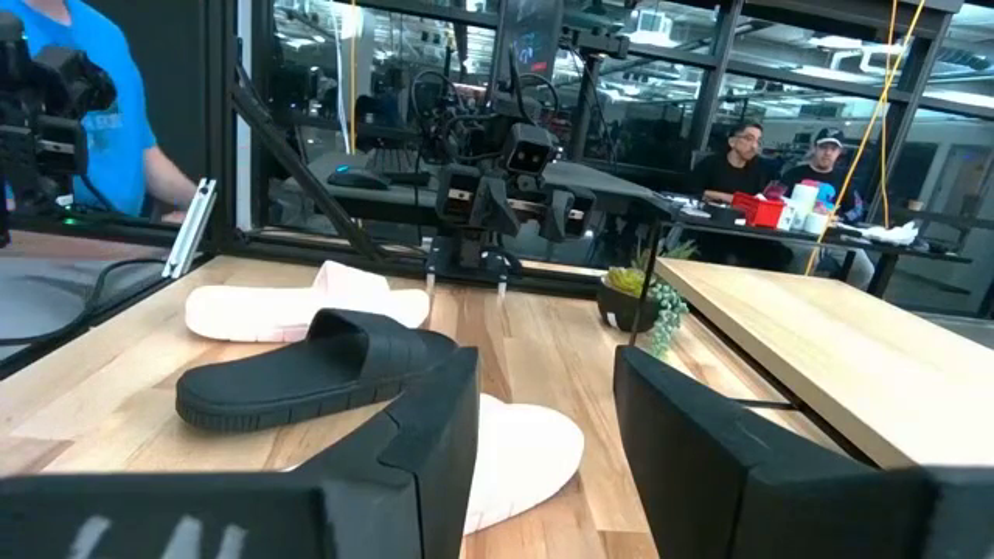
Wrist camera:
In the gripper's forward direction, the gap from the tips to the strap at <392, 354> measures 27.9 cm.
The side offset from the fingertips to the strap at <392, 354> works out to 10.8 cm left.
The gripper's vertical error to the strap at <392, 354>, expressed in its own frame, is 15.1 cm down.
